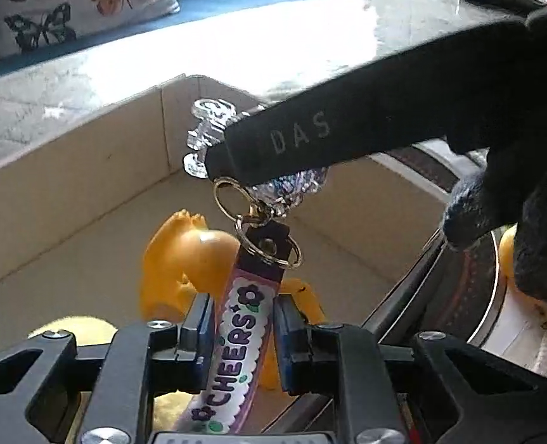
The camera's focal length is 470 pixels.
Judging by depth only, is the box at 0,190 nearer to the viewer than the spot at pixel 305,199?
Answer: yes
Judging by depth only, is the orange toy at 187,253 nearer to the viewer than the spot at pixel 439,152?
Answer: yes
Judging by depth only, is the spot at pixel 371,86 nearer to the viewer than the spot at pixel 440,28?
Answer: yes
